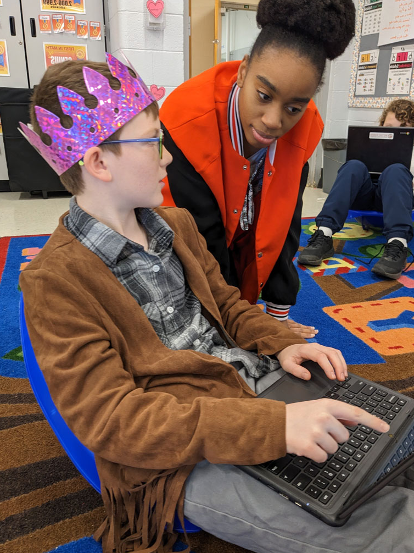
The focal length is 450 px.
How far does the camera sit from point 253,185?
1.24 m

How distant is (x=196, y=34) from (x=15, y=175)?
3.82 m

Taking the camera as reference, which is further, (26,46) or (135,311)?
(26,46)

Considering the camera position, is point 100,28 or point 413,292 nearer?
point 413,292

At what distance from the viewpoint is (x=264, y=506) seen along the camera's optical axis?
62cm

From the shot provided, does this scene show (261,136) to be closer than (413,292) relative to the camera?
Yes

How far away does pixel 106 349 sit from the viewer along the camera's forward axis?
2.11ft

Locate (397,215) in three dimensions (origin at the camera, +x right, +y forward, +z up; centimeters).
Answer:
(93, 217, 30)

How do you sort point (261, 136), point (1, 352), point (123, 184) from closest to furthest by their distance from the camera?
point (123, 184)
point (261, 136)
point (1, 352)

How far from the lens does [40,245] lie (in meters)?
2.25

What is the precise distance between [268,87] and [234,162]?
9.4 inches

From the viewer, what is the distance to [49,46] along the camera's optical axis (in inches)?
126

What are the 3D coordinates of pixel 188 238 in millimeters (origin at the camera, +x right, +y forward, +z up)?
(-38, 905, 77)

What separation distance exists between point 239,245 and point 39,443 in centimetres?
73

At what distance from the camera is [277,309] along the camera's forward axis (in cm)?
135

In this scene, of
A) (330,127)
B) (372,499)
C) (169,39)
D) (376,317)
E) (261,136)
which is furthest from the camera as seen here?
(330,127)

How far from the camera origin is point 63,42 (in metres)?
3.19

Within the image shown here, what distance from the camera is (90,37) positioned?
3.22 metres

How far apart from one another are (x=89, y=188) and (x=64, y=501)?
586 mm

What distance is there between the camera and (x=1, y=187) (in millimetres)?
3494

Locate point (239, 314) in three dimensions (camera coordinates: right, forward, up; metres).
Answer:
(0.07, 0.92, -0.08)

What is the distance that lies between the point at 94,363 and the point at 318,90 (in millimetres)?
771

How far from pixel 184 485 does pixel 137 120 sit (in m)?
0.56
